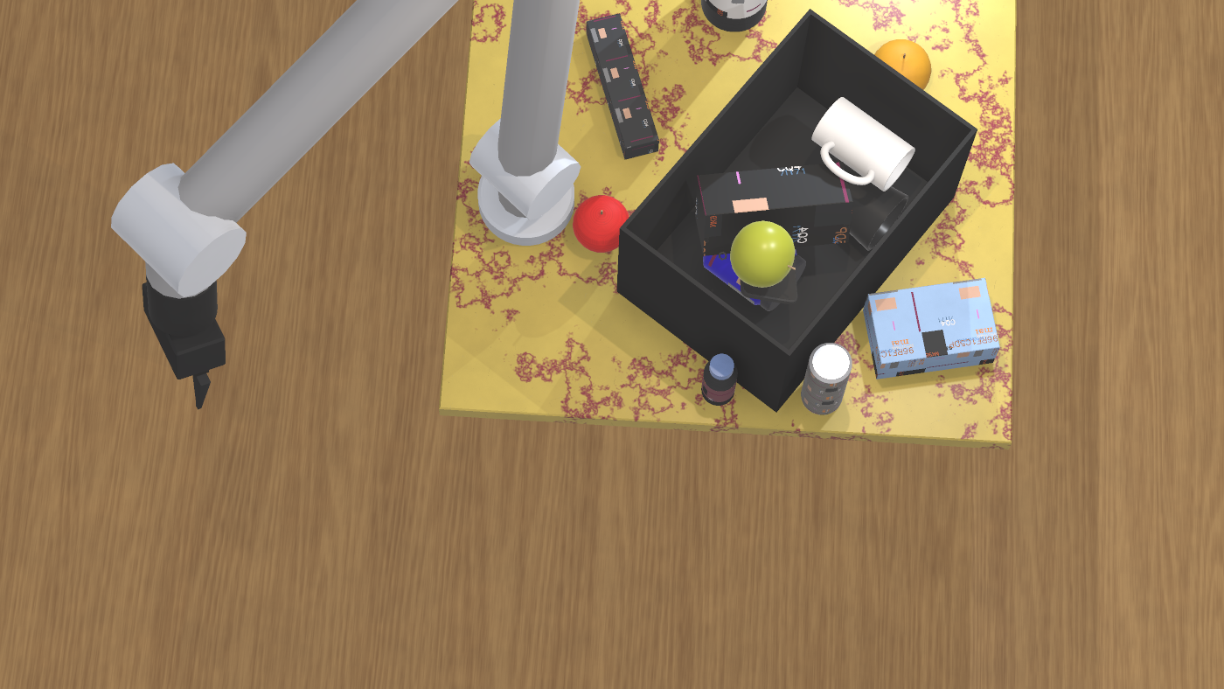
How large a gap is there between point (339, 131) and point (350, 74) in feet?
5.752

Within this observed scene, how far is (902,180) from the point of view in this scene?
355.5cm

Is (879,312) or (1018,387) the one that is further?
(1018,387)

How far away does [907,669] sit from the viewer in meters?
4.228

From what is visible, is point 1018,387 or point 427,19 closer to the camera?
point 427,19

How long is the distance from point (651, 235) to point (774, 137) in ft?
0.819

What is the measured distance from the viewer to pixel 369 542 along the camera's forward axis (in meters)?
4.283

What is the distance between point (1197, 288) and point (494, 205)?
1.458 meters

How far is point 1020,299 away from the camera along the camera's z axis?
4433mm

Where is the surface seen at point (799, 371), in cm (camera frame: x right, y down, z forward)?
(23.4, 3.3, 338.8)

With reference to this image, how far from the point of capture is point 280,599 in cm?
425.0

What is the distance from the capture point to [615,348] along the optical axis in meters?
3.476

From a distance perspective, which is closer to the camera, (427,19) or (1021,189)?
(427,19)

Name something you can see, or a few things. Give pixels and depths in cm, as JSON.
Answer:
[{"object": "can", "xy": [826, 378], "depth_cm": 332.5}, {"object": "box", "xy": [775, 200], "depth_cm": 335.7}]

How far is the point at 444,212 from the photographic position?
14.665 feet

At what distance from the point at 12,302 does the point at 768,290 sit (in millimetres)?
1558

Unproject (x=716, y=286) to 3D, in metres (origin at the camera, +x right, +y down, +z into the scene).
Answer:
(0.135, -0.075, 3.502)

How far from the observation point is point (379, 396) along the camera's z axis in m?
4.363
